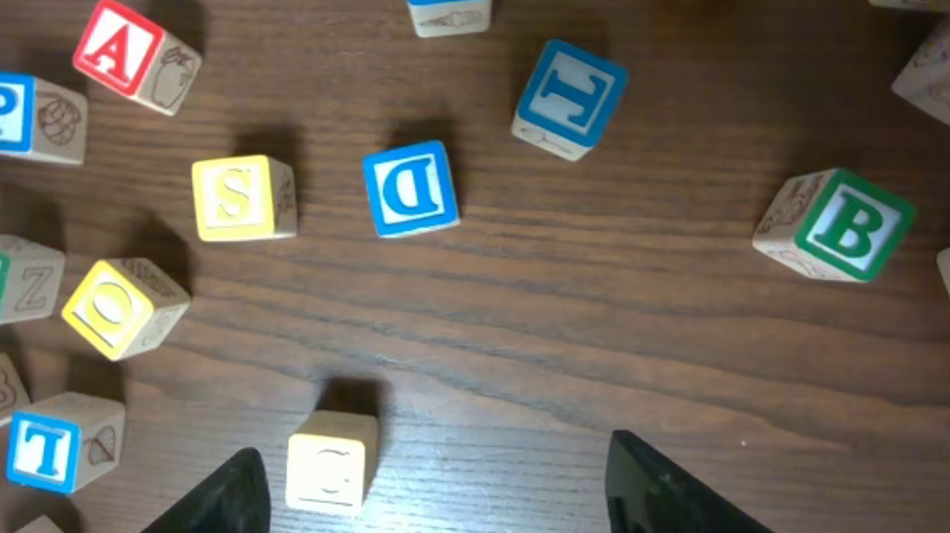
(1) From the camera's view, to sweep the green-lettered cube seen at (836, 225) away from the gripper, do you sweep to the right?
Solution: Yes
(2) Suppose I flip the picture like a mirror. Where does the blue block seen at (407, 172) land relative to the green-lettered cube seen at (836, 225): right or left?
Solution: Right
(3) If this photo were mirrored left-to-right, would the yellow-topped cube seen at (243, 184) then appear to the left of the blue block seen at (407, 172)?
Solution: No
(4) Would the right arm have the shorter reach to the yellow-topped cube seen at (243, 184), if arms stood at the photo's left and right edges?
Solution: No
